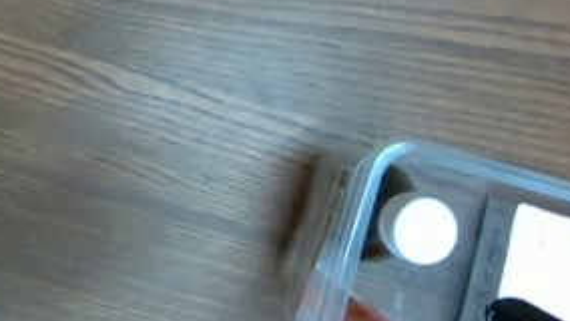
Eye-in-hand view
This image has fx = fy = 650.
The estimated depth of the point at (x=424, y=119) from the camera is 43 centimetres.
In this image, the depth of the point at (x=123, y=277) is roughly 39 centimetres.
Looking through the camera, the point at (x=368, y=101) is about 42 centimetres away.
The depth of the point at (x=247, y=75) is 40 centimetres.
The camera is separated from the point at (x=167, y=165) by 39 centimetres.
